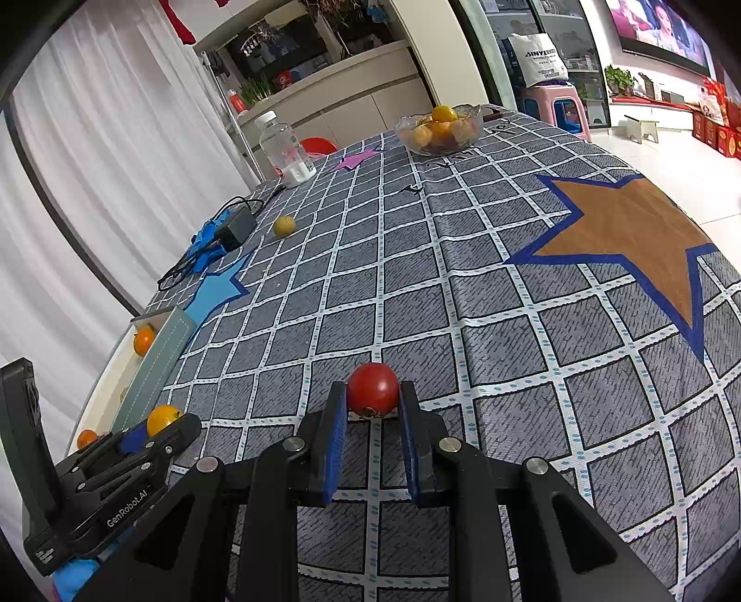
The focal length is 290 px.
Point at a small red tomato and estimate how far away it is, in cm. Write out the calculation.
Location: (374, 383)
Edges: (372, 362), (372, 417)
Span in pixels = 417 - 362 = 55 px
Real span ~ 2.2 cm
Distance = focal length * real span / span in pixels = 290 * 2.2 / 55 = 11.6 cm
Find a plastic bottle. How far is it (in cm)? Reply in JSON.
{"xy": [292, 164], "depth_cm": 46.3}
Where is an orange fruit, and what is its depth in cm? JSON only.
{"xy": [145, 335], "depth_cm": 27.7}
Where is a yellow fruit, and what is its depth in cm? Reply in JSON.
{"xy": [441, 114], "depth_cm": 31.0}
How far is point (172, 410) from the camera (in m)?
0.164
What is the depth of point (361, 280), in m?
0.202
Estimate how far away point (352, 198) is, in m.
0.317
